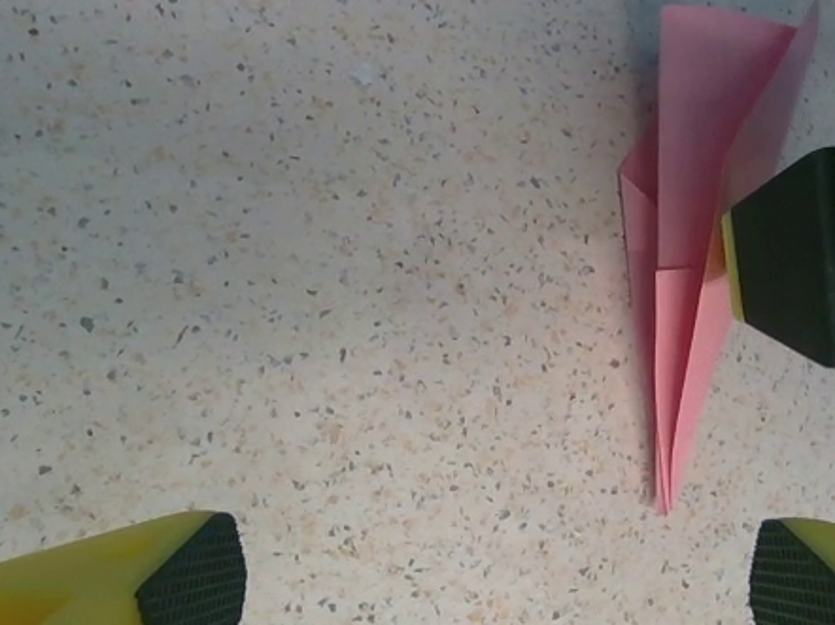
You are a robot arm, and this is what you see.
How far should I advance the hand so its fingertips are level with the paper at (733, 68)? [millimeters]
259
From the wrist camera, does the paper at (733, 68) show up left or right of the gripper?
right
